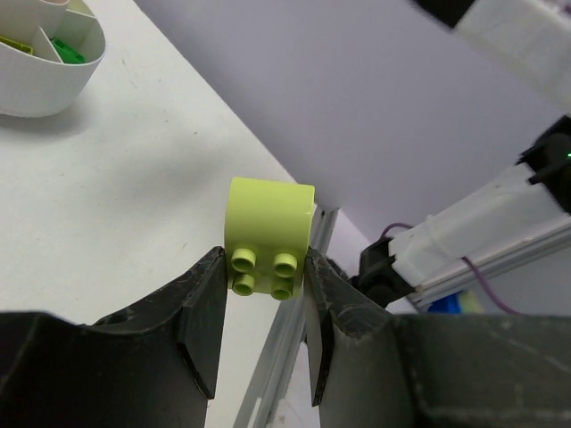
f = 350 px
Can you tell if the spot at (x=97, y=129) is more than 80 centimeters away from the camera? No
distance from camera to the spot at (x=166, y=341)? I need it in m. Approximately 0.07 meters
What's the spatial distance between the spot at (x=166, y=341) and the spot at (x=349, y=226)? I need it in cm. Approximately 75 centimeters
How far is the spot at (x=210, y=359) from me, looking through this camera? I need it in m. Approximately 0.11 meters
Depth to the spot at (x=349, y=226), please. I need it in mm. Approximately 793 millimeters
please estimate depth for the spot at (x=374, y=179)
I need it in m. Approximately 0.75 meters
